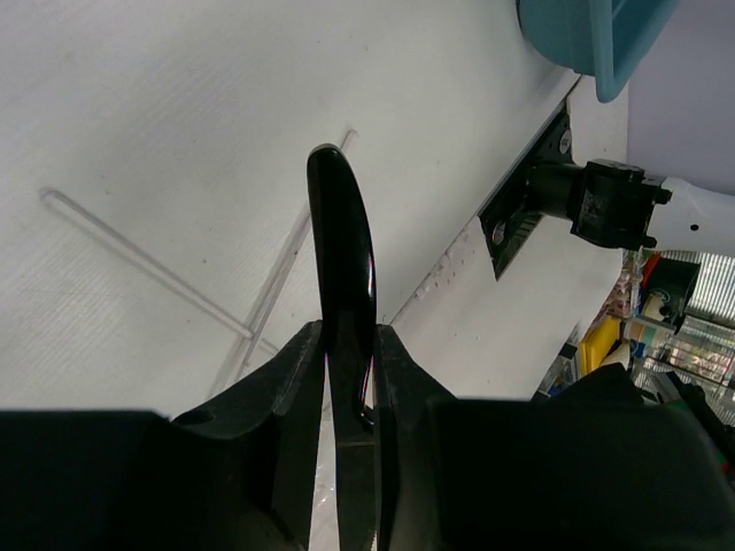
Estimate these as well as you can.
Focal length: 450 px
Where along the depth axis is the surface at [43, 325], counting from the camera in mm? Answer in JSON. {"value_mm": 223}
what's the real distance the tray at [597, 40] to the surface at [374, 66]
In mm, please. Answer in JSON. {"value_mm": 192}
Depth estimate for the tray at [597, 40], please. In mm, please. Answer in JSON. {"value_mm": 361}
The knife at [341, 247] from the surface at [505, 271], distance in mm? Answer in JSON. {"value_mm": 488}
